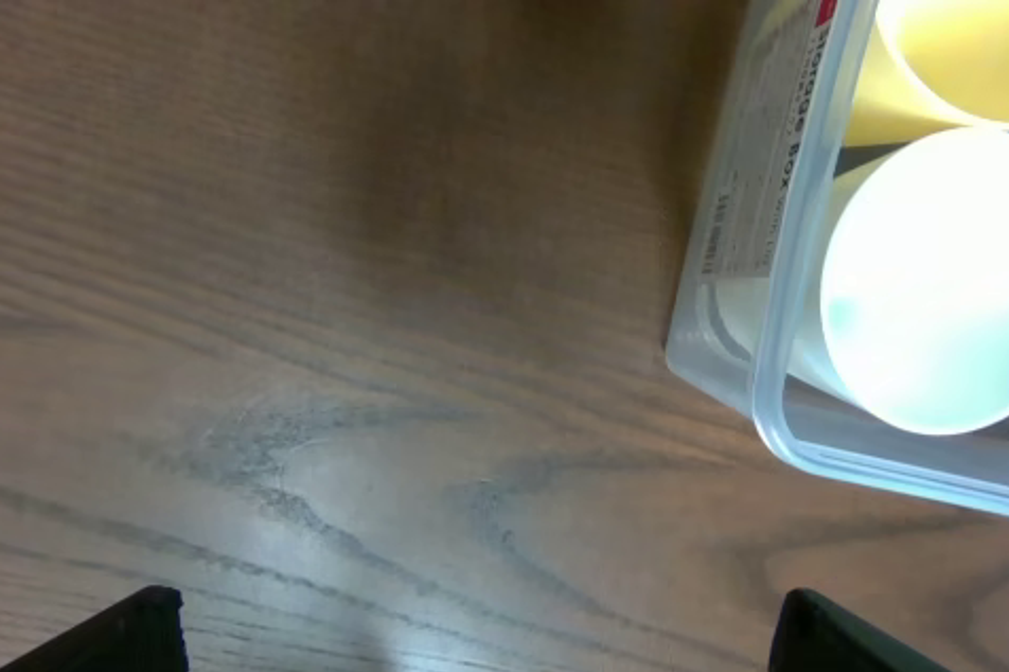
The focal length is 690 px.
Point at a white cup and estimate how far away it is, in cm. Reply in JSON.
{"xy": [952, 285], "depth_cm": 18.4}
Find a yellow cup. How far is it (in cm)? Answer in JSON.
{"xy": [1003, 64], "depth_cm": 19.3}
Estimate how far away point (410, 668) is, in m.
0.271
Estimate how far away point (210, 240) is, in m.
0.240
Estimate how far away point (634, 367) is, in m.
0.262
